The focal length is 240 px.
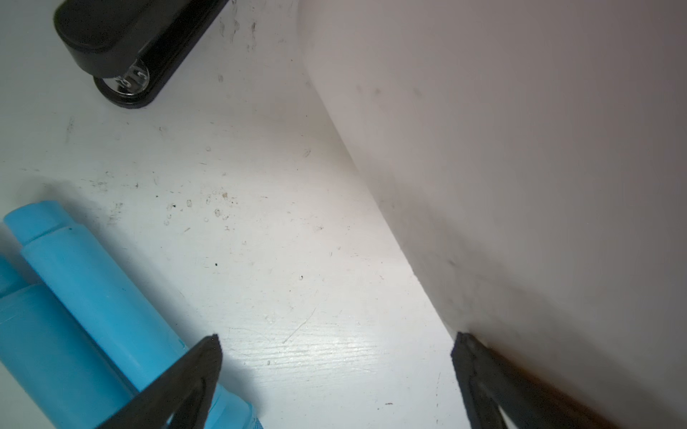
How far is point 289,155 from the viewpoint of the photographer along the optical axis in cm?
22.4

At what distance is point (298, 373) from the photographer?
0.753 feet

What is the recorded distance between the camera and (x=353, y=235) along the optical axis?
24.7 centimetres

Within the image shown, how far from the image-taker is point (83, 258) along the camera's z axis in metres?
0.15

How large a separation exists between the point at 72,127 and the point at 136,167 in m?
0.04

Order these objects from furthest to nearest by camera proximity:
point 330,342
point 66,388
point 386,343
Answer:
point 386,343
point 330,342
point 66,388

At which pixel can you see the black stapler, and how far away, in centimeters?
(122, 48), 14.0 centimeters

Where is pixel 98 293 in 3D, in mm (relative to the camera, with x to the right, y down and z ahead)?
(-155, 49, 155)

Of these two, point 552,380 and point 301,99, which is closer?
point 552,380

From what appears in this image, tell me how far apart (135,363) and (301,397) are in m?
0.14

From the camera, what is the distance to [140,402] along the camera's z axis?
64 millimetres

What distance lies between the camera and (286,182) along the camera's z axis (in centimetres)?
22.3

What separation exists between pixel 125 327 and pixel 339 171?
19.6cm

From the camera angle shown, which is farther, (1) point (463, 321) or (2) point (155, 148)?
(2) point (155, 148)

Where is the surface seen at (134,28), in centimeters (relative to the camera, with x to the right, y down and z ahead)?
(-11.9, -10.0, 14.0)

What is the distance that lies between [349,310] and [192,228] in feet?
0.53

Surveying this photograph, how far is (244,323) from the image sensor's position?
0.696ft

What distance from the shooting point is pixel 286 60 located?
8.75 inches
